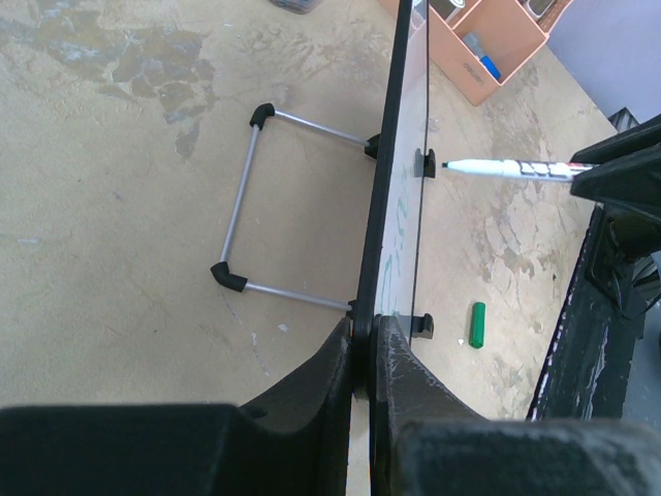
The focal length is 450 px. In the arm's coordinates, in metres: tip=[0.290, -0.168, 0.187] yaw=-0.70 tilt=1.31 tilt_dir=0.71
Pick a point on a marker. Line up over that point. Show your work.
Marker: pixel (514, 169)
Going straight down, the gripper lands at: (244, 390)
Offset right in the picture ≈ 0.086 m
Offset up in the picture ≈ 0.098 m
Picture right, in the arm's axes = (cos(yaw), sin(yaw)) = (cos(-0.70), sin(-0.70)) = (0.765, -0.644)
Picture up, in the arm's axes = (-sin(yaw), cos(yaw)) = (0.644, 0.765)
Move = offset right × picture right + offset up × picture up = 0.086 × (0.765, -0.644) + 0.098 × (0.644, 0.765) = (0.129, 0.020) m
New position = tip + move = (0.290, -0.168) + (0.129, 0.020) = (0.419, -0.148) m
Length of the move = √(0.129² + 0.020²) = 0.131 m
Lined up before the move (within 0.02 m)? 0.131 ≥ 0.02, so no
